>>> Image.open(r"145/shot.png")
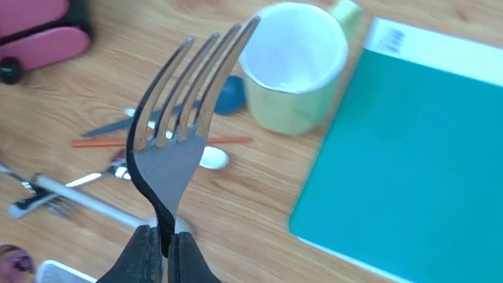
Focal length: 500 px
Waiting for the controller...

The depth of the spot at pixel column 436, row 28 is 21.4 inches.
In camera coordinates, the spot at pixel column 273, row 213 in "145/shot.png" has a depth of 18.7 inches.
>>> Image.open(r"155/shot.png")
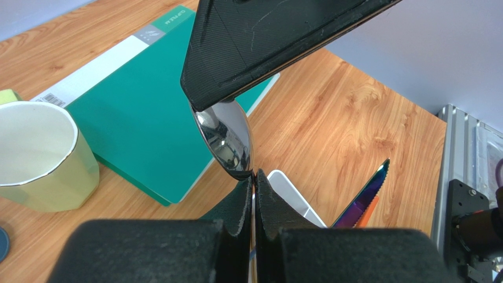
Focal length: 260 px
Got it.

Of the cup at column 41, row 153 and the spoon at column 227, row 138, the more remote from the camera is the cup.
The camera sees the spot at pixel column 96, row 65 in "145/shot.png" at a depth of 21.6 inches.
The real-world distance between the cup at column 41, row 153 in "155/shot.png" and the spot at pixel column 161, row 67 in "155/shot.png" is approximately 8.0 inches.
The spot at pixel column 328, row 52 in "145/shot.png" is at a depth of 17.1 inches.
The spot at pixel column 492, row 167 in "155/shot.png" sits 19.7 inches from the camera.
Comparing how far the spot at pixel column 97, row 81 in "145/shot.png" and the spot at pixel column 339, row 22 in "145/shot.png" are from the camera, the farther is the spot at pixel column 97, row 81 in "145/shot.png".
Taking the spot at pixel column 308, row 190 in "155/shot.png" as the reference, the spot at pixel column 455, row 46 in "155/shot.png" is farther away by 4.9 inches.
